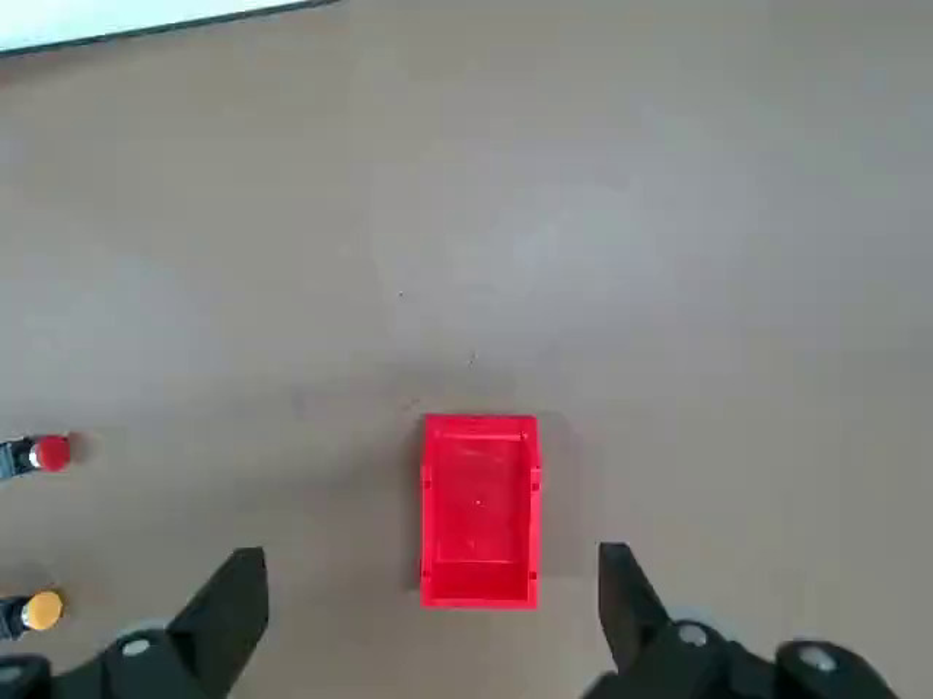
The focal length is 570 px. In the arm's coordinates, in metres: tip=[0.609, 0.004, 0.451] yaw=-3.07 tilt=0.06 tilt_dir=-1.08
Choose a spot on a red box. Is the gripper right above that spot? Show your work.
Red box: at (481, 462)
Going straight down, the gripper lands at: (471, 377)
Error right in the image ≈ 0.010 m
Error up in the image ≈ -0.087 m
Image right, in the arm's axes = (cos(yaw), sin(yaw)) = (cos(-3.07), sin(-3.07)) = (-0.997, -0.072)
Image up, in the arm's axes = (-sin(yaw), cos(yaw)) = (0.072, -0.997)
Move = error right · image right + error up · image up = 0.010 · (-0.997, -0.072) + (-0.087) · (0.072, -0.997) = (-0.016, 0.086) m
New position = tip + move = (0.609, 0.004) + (-0.016, 0.086) = (0.593, 0.090) m
Length of the move = √((-0.016)² + 0.086²) = 0.087 m
Lined up (within 0.02 m)? 0.087 ≥ 0.02, so no
